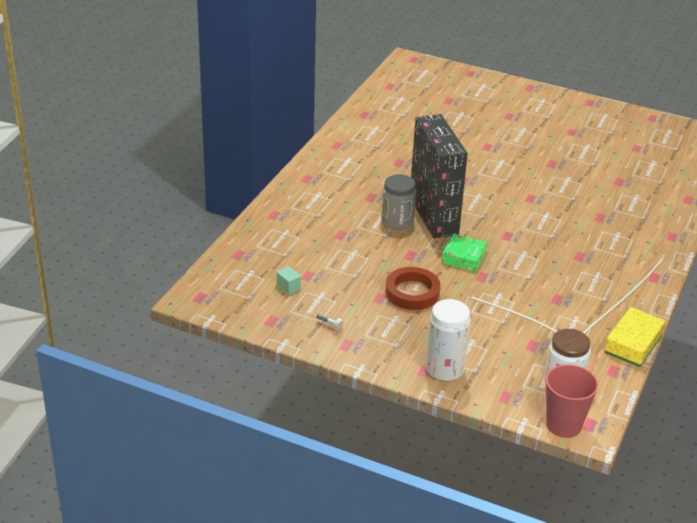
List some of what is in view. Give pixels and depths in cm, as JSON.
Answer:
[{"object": "cup", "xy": [569, 398], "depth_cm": 216.6}]

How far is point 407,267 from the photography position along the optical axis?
258.1 centimetres

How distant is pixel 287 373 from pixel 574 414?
1.432 meters

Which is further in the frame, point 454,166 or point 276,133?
point 276,133

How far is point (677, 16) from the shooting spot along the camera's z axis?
537.1 centimetres

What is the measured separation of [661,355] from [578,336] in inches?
55.22

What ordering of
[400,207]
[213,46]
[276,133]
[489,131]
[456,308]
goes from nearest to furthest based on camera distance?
[456,308]
[400,207]
[489,131]
[213,46]
[276,133]

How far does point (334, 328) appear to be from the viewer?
2439 mm

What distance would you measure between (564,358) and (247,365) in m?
1.416

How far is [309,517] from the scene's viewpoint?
208.7cm

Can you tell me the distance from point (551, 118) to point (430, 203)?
0.591m

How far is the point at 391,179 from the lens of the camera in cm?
269.2

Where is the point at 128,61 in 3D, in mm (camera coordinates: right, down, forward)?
(-852, -774, 4903)

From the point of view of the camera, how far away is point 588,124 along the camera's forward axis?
310.5 cm

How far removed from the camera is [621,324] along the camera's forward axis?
2.433 meters

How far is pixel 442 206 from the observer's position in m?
2.655

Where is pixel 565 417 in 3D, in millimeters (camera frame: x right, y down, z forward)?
(376, 272, 2202)

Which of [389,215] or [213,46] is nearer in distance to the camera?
[389,215]
